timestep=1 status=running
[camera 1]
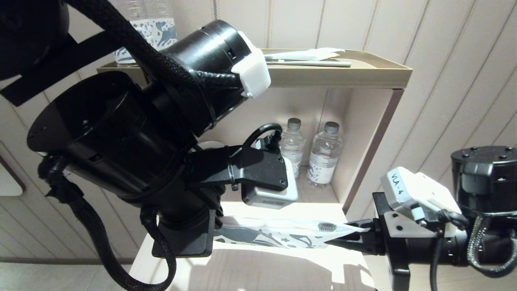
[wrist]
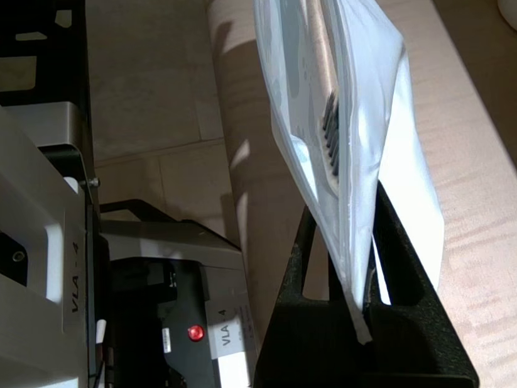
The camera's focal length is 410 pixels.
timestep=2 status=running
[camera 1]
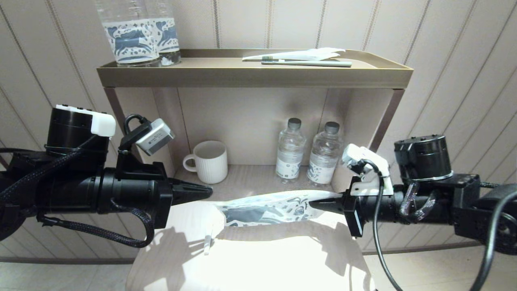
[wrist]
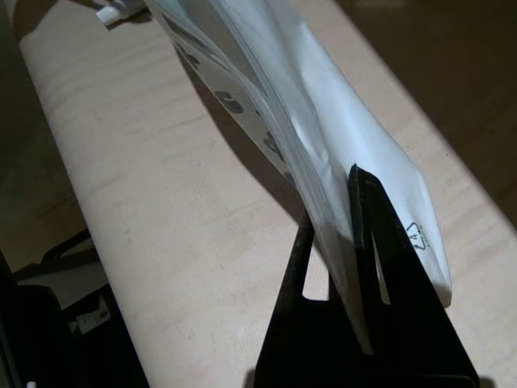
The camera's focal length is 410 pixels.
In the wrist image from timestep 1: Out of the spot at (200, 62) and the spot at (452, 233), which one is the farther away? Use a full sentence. Comparing how far the spot at (200, 62) and the spot at (452, 233) are from the camera, the farther is the spot at (200, 62).
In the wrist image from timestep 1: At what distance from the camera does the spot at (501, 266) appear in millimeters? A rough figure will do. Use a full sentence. The camera depth at the spot at (501, 266) is 255 mm.
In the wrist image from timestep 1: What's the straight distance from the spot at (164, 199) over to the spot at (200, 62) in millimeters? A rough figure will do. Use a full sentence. The spot at (200, 62) lies at a distance from the spot at (164, 199) of about 484 mm.
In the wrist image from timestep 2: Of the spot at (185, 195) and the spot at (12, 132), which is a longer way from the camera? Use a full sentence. Between the spot at (185, 195) and the spot at (12, 132), the object deeper in the scene is the spot at (12, 132).
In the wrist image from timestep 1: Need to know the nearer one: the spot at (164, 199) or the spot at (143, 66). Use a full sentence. Comparing the spot at (164, 199) and the spot at (143, 66), the smaller distance from the camera belongs to the spot at (164, 199).
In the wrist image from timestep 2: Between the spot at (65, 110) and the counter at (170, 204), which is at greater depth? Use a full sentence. Checking the spot at (65, 110) against the counter at (170, 204), the farther from the camera turns out to be the spot at (65, 110).
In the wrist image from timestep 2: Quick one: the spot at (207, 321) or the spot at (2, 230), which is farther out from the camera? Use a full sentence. Of the pair the spot at (2, 230) and the spot at (207, 321), the one farther out is the spot at (2, 230).
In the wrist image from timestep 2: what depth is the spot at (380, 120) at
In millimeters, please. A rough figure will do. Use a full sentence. The spot at (380, 120) lies at roughly 228 mm from the camera.
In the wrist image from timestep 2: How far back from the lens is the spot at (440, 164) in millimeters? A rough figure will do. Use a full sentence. The camera is separated from the spot at (440, 164) by 213 mm.
